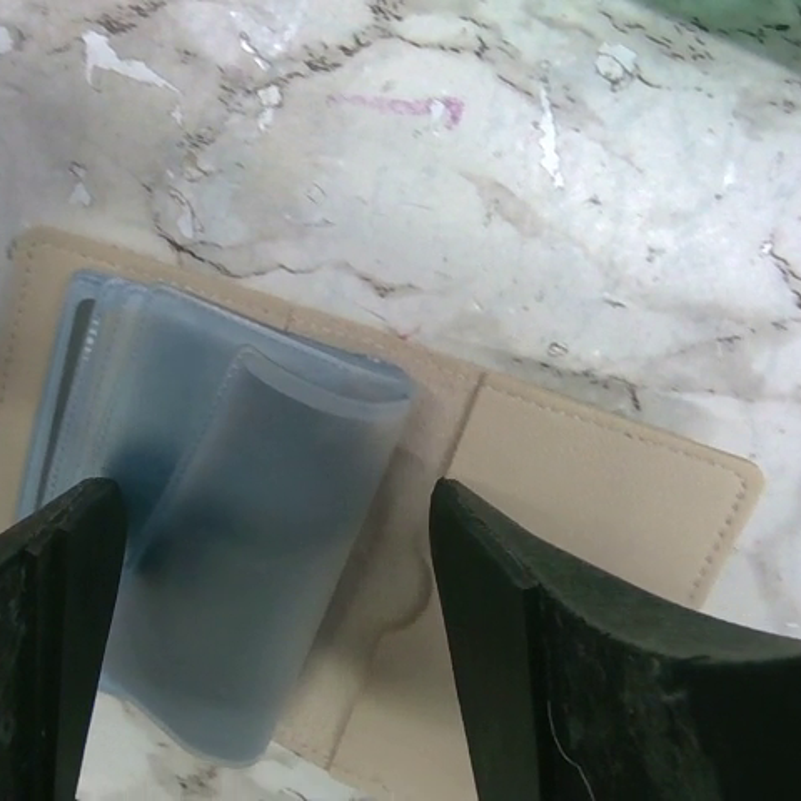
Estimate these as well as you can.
left or right the tan card holder at (621, 491): Right
gripper advance to level with the tan card holder at (621, 491): 0.7 cm
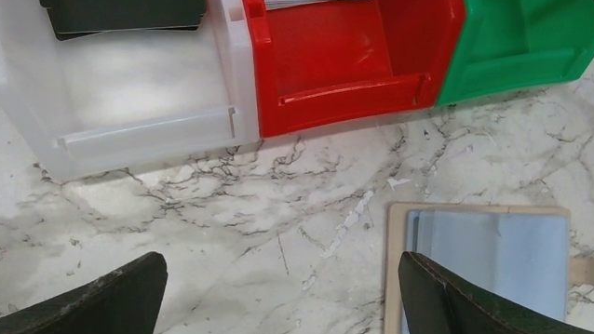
left or right the green bin at (533, 31): Right
gripper advance to level with the green bin at (533, 31): 22.3 cm
